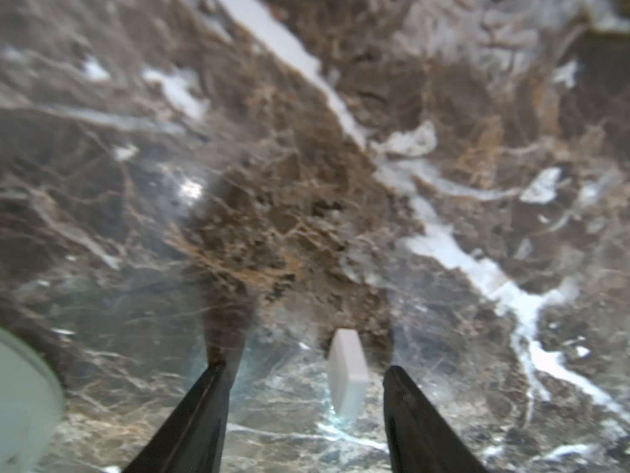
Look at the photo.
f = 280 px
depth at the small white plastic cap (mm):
77
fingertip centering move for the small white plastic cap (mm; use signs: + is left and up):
-13, +18
